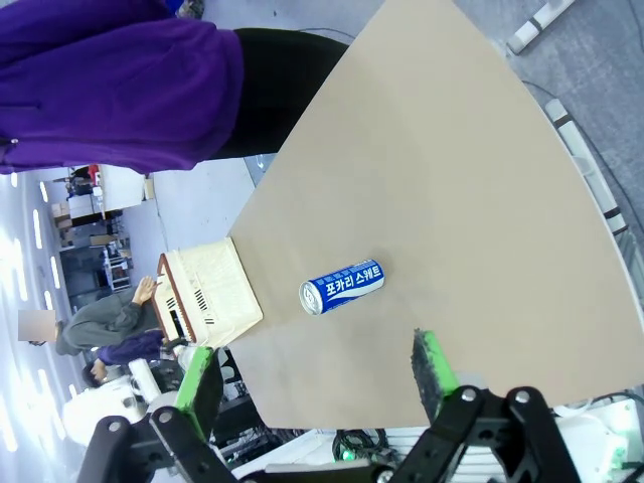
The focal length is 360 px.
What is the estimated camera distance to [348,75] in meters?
0.53

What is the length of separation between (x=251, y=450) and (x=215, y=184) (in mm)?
2665

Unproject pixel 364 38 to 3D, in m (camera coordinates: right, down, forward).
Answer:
(0.065, -0.323, 0.488)

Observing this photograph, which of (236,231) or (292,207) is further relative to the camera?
(236,231)

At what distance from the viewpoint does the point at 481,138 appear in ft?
1.30

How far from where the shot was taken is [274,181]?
77.0cm

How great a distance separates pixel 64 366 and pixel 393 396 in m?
6.25

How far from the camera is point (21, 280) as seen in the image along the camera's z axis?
3961mm

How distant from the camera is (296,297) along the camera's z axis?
80.8cm

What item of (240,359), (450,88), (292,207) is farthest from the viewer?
(240,359)

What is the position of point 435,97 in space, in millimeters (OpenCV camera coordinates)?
(148, -199, 429)

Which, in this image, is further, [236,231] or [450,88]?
[236,231]

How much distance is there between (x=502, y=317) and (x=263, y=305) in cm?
66.2

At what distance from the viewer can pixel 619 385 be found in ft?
0.98

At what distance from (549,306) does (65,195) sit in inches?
291.16

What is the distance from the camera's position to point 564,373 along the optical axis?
36.0cm

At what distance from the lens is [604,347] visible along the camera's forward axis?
315mm
